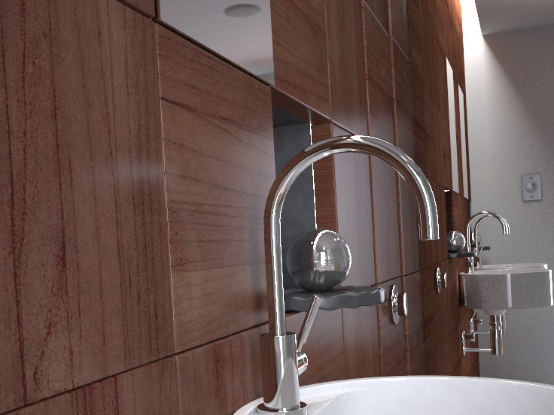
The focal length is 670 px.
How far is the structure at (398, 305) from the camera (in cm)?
163.8
